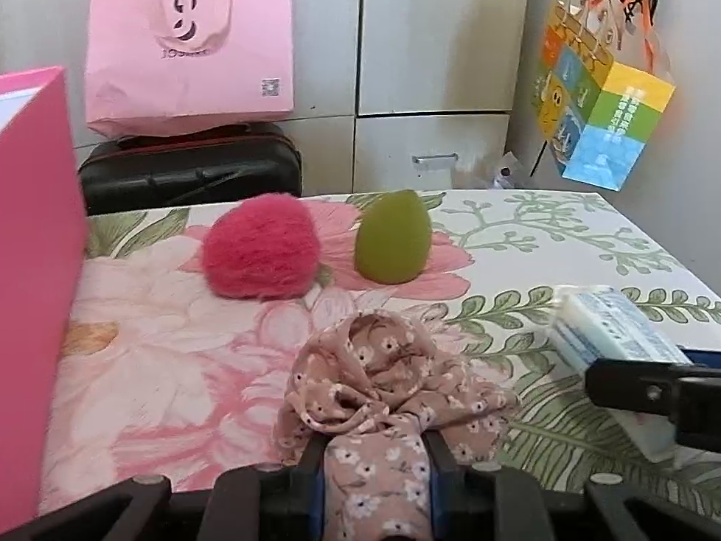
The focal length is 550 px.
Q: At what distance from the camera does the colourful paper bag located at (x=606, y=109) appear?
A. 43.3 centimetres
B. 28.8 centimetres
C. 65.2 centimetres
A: C.
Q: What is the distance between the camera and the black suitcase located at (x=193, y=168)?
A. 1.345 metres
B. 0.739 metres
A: B.
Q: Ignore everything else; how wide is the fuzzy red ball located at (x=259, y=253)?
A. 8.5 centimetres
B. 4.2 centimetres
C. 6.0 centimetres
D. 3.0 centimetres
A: C.
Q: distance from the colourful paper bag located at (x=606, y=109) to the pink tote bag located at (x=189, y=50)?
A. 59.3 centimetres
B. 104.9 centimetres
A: A.
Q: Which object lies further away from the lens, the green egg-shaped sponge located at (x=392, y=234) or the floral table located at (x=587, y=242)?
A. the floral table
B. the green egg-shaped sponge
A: A.
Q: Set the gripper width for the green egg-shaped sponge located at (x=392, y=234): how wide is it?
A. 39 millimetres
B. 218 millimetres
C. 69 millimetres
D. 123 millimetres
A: A.
